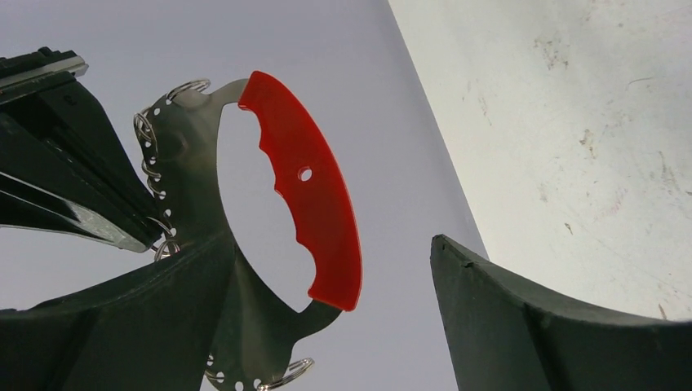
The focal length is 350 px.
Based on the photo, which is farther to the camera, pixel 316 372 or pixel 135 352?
pixel 316 372

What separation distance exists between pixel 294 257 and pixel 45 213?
488mm

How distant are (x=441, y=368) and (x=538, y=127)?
0.494 meters

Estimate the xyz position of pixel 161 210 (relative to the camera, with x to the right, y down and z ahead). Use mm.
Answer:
(-86, 5, 166)

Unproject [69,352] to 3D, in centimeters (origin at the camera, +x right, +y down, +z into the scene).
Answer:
(-4.8, 2.7, 6.1)

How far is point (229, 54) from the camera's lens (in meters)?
0.658

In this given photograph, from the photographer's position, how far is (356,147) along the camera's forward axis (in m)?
0.646

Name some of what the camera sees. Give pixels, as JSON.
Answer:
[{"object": "red arc band", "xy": [305, 187]}]

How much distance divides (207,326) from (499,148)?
0.364 m

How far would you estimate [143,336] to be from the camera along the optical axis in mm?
82

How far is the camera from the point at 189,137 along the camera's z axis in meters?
0.166

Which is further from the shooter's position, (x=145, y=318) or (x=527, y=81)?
(x=527, y=81)

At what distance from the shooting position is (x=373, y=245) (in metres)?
0.640

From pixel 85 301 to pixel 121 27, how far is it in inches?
30.22

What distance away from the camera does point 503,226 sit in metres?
0.467

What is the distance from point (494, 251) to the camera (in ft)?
1.783

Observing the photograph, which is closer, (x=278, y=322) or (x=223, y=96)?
(x=278, y=322)

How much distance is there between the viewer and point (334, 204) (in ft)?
0.479
